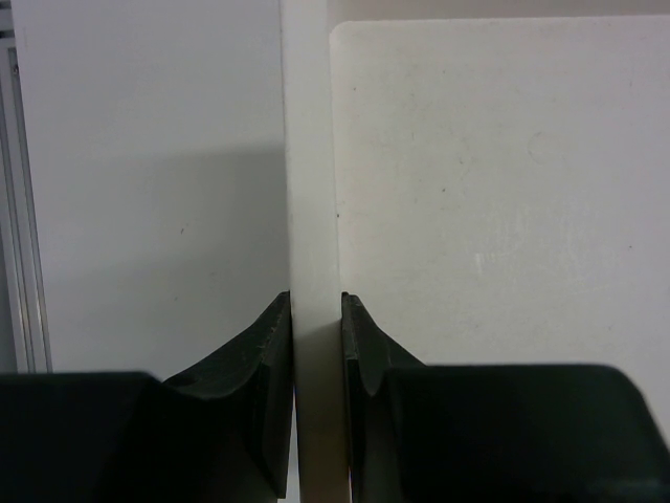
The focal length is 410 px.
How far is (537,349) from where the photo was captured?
155 millimetres

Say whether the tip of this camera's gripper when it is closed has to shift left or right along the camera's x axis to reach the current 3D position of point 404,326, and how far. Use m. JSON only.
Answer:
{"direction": "right", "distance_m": 0.031}

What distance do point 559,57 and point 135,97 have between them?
37.7cm

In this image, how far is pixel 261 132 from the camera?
39.7 cm

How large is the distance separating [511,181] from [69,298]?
402 millimetres

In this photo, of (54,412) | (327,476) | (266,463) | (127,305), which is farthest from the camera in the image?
(127,305)

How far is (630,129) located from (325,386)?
0.154 meters

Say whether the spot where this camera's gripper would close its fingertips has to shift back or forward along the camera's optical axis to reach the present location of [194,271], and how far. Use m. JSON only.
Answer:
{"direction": "forward", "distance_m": 0.242}

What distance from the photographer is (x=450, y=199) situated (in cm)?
15.7

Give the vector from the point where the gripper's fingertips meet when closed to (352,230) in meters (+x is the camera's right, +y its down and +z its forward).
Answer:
(0.012, -0.027, 0.006)

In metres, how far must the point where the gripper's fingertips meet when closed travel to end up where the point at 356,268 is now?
0.019

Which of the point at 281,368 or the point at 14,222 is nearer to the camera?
the point at 281,368

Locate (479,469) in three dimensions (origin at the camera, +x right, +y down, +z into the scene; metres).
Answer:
(0.010, 0.016, 0.029)

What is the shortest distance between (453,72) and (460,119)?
0.019 m

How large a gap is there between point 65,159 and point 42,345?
0.594 ft

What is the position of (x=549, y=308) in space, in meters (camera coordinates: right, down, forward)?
(0.080, 0.022, 0.156)

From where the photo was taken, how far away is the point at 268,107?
1.307 feet

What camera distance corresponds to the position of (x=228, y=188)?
0.395 metres

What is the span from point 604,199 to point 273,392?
152mm

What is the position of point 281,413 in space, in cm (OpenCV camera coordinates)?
(-1.1, 3.1, 7.7)

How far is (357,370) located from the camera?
0.080 metres

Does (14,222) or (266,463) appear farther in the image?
(14,222)

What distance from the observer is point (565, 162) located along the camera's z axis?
0.521ft

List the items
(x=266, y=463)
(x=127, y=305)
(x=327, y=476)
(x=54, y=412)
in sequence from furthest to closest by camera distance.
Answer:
(x=127, y=305), (x=327, y=476), (x=266, y=463), (x=54, y=412)

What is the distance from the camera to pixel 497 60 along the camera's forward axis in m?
0.160

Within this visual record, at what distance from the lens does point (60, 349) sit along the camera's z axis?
385mm
